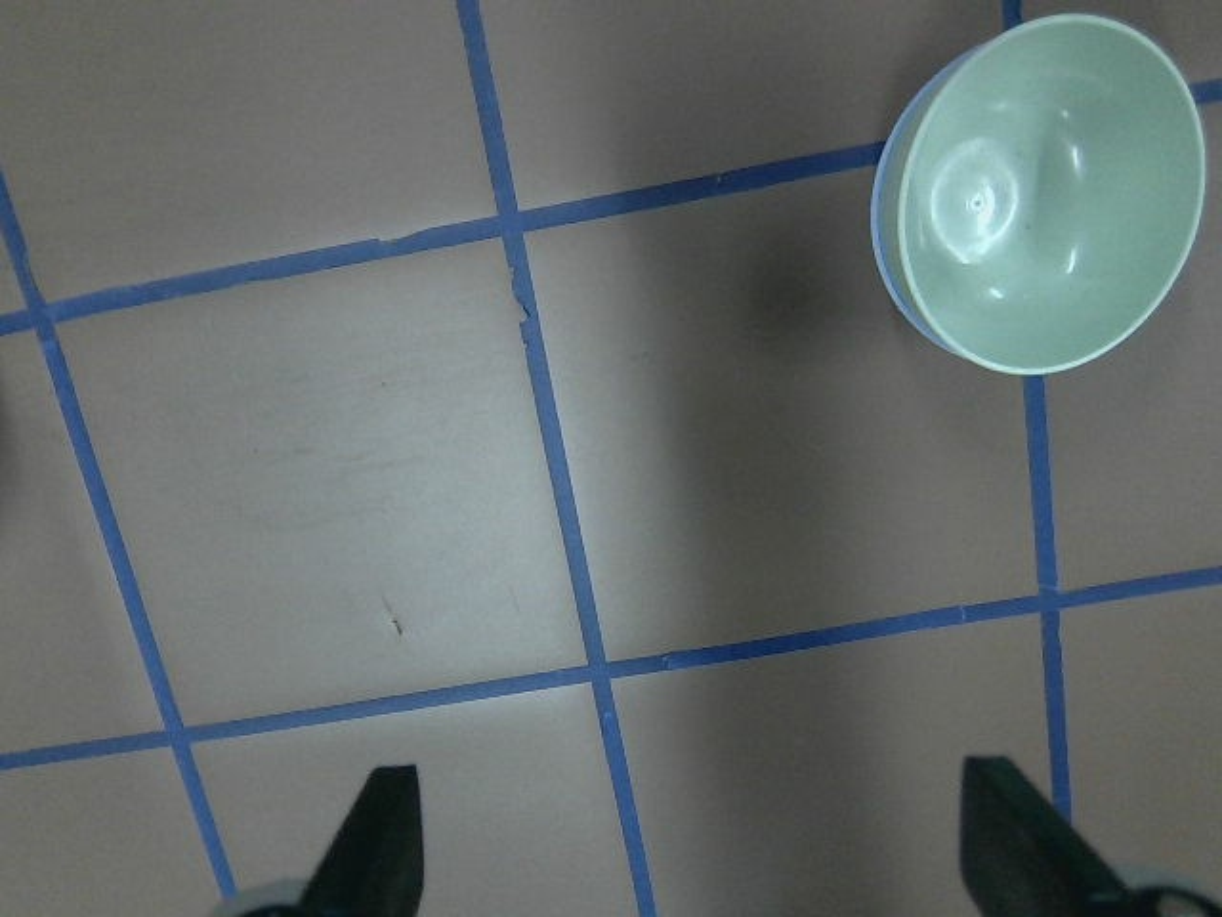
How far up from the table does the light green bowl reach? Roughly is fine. 3 inches
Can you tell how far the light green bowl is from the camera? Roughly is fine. 16 inches
